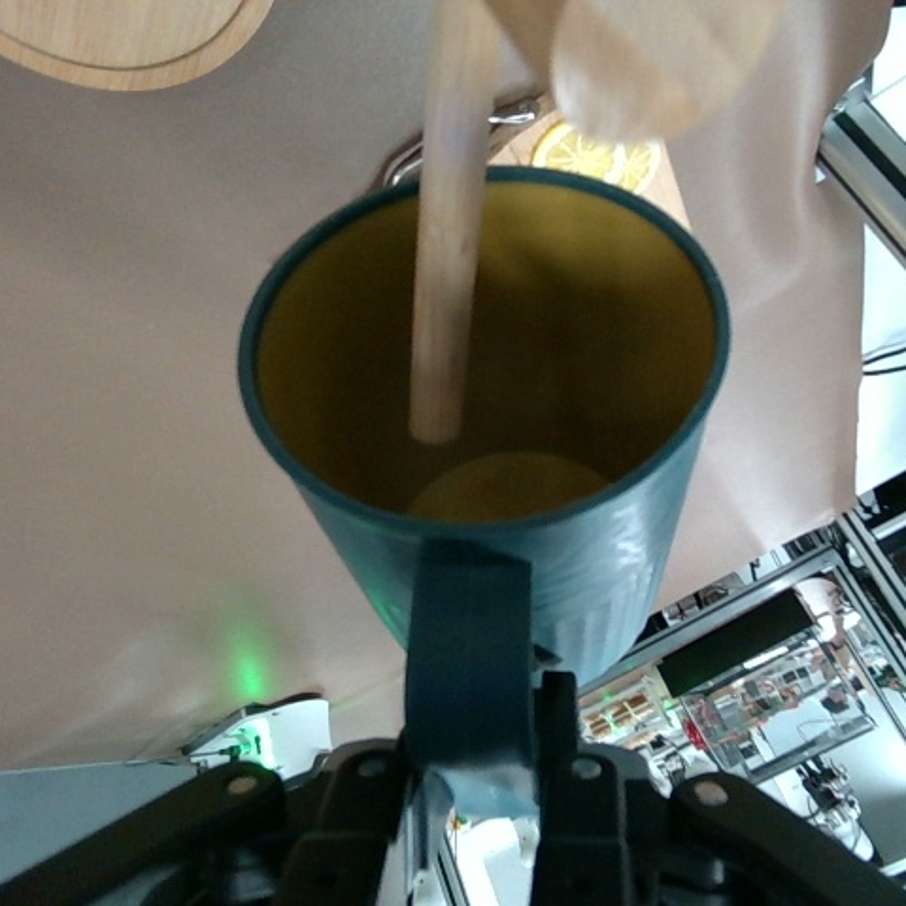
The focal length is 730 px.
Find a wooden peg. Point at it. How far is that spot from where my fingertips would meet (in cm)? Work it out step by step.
Where the fingertips would meet: at (499, 737), depth ≈ 16.4 cm
Wooden peg: at (448, 248), depth ≈ 12.3 cm
Forward = object depth - fingertip depth = 12.3 - 16.4 = -4.1 cm
Right of the fingertips ≈ -0.6 cm
Down from the fingertips ≈ -9.8 cm
Total distance = sqrt(forward^2 + right^2 + down^2) = sqrt((-4.1)^2 + (-0.6)^2 + (-9.8)^2) = 10.6 cm
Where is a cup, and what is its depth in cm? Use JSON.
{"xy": [504, 548], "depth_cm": 10.9}
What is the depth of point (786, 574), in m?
2.195
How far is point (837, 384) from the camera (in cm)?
96.9
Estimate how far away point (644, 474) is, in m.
0.109
